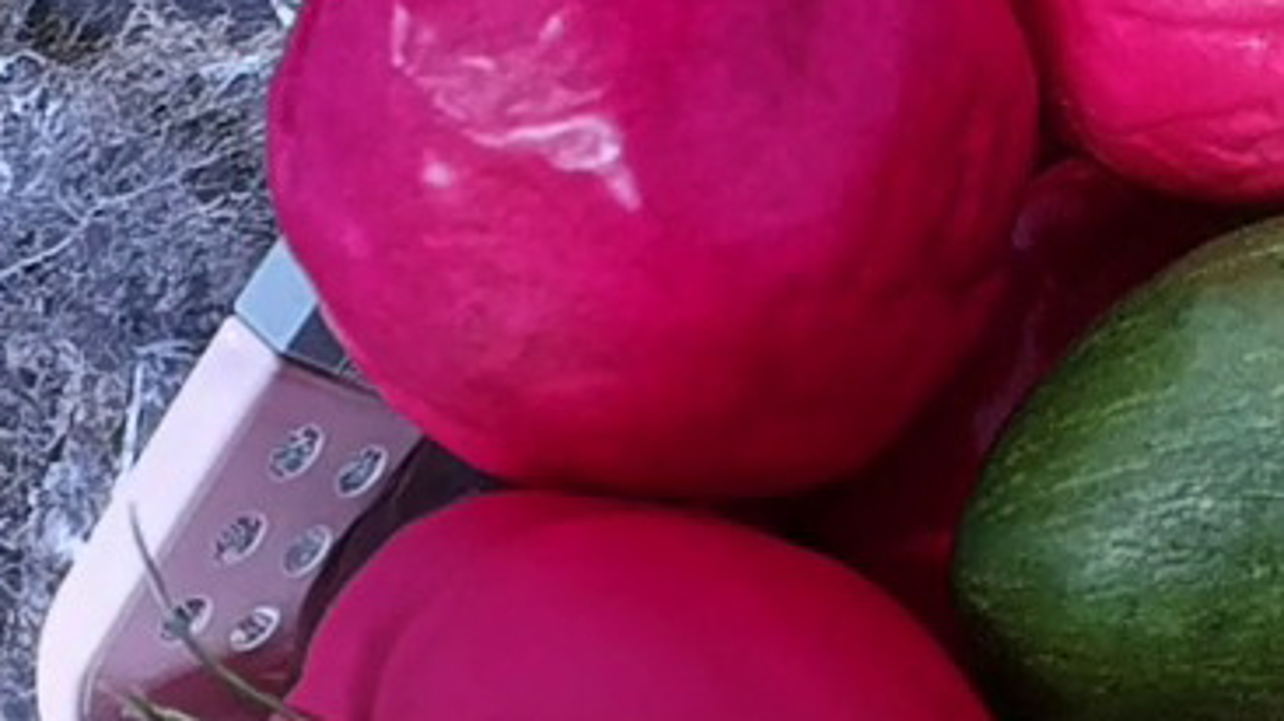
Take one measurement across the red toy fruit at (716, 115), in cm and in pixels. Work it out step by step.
Physical span ≈ 6.7 cm
Opposite edges: (275, 89), (1033, 134)
Span in the image = √((1033 − 275)² + (134 − 89)²) = 759 px
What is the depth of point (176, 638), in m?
0.16
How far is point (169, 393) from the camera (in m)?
0.26
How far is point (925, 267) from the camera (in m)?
0.09
